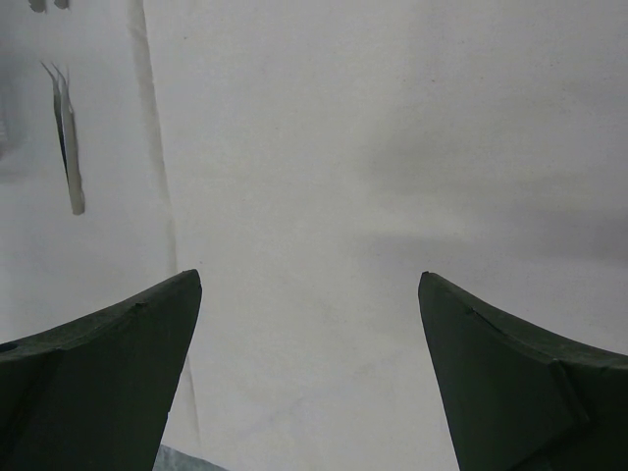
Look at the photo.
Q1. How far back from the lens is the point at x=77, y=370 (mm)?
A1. 76 mm.

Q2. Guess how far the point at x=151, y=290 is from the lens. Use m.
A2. 0.118 m.

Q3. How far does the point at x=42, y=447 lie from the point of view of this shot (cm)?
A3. 7.0 cm.

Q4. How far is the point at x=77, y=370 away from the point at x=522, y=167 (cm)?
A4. 19.4 cm.

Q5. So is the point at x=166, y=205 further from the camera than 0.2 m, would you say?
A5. Yes.

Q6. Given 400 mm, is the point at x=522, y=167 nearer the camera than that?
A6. Yes.

